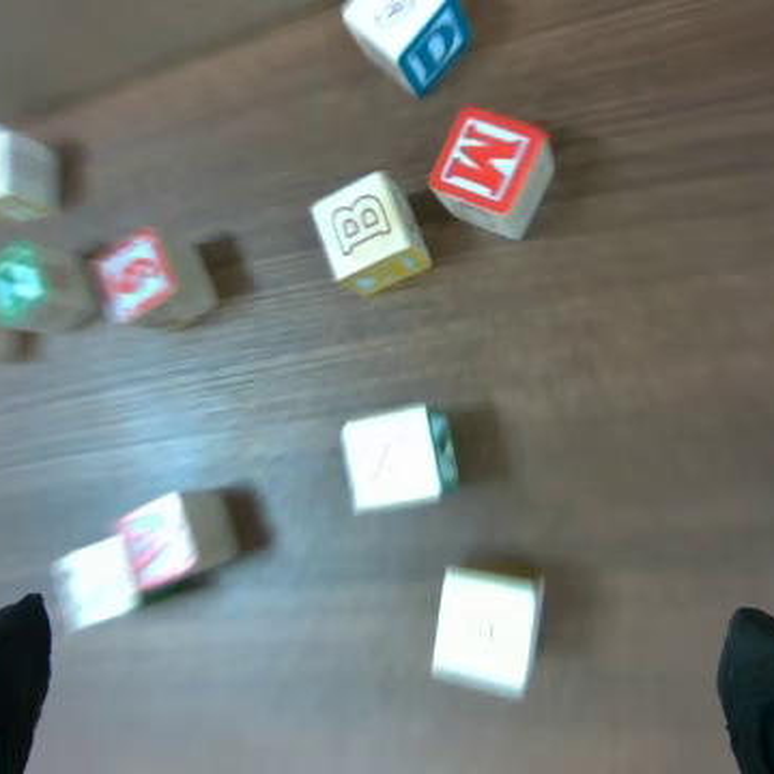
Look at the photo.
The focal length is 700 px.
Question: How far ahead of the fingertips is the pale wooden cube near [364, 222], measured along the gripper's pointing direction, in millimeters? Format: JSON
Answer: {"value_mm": 176}

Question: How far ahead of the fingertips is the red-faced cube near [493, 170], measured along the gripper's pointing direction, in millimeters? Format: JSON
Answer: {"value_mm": 168}

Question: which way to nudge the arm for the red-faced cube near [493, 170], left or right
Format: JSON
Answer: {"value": "right"}

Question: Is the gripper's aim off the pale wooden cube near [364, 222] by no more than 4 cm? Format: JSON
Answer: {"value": true}

